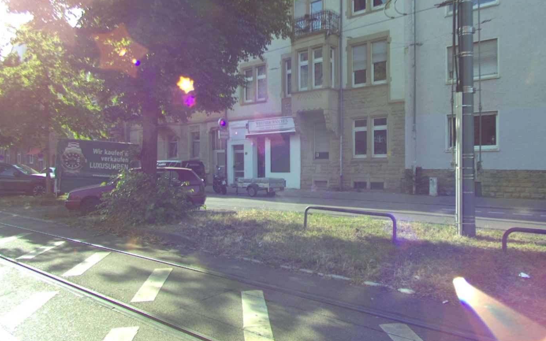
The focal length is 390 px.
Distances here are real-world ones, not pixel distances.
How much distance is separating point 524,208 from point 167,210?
11.5 m

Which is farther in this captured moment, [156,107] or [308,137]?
[308,137]

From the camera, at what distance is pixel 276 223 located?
8.57m

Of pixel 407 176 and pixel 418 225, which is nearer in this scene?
pixel 418 225

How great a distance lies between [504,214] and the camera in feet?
37.2

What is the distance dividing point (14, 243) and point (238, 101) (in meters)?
6.18

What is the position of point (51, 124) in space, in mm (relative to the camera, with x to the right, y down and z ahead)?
(-9697, -1973, 17431)

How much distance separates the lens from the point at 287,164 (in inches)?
882

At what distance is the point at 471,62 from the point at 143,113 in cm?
802

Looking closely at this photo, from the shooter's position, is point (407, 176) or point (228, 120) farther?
point (228, 120)

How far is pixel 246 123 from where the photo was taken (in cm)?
2449

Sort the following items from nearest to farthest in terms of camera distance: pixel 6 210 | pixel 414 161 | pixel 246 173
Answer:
pixel 6 210 → pixel 414 161 → pixel 246 173

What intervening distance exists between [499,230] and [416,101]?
35.7 ft

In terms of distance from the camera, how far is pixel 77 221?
10057 millimetres

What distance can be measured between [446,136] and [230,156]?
13406 mm

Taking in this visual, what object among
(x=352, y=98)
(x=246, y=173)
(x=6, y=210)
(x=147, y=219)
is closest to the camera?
(x=147, y=219)

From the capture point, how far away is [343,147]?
20.1 m

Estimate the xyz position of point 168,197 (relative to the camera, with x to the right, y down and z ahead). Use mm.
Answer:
(-2378, 606, 9098)

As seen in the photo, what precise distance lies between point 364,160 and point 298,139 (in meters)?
4.15

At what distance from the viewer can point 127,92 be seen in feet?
31.7

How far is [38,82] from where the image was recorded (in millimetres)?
17098

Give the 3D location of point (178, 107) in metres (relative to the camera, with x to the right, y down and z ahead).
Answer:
(-2.23, -1.46, 9.37)

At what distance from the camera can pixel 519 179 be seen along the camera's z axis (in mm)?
15098
